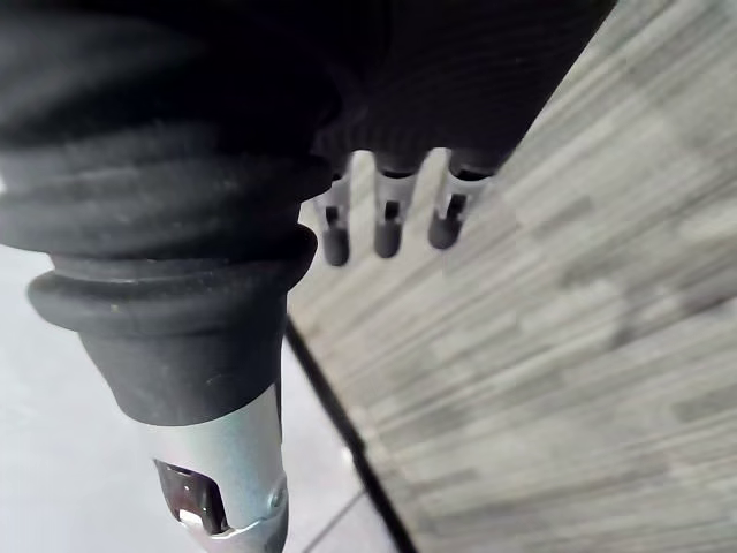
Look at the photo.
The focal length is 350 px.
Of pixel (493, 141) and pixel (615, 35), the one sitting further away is pixel (615, 35).
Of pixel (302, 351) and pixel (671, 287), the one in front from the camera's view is pixel (671, 287).
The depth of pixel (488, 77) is 7.3 centimetres.
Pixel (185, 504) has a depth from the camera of 7.5 centimetres.
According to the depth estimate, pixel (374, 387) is 75.7 centimetres from the camera.
